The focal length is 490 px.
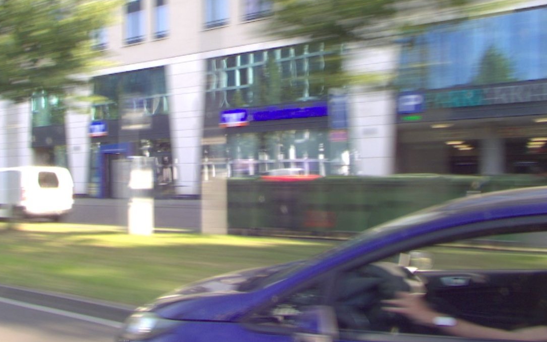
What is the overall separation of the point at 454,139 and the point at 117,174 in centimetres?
1777

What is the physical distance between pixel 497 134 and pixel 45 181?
1752 cm

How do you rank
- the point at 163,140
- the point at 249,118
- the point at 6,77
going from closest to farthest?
1. the point at 6,77
2. the point at 249,118
3. the point at 163,140

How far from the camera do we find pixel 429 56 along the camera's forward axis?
7.96 meters

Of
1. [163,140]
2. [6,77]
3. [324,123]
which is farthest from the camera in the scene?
[163,140]

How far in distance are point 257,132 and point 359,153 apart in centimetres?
497

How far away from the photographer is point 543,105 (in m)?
19.1

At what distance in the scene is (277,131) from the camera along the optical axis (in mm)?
23319

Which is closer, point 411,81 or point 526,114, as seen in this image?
point 411,81

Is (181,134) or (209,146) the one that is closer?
(209,146)

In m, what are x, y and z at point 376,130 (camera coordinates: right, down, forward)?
(4.19, -1.65, 21.34)

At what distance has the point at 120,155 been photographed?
27198 millimetres

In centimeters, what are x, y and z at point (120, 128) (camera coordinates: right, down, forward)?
(-871, -234, 2725)

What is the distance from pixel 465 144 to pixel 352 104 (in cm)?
1001

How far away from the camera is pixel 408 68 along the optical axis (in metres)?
8.03

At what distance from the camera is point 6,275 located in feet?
21.8

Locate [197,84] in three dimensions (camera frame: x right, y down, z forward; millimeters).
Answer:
(-3915, -4242, 24934)

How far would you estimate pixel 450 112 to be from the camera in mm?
20337

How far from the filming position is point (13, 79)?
999 centimetres

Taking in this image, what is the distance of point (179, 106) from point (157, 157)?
2939 mm

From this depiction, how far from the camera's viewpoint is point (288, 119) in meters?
23.1

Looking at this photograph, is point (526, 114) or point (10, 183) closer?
point (10, 183)

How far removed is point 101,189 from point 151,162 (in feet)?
11.4
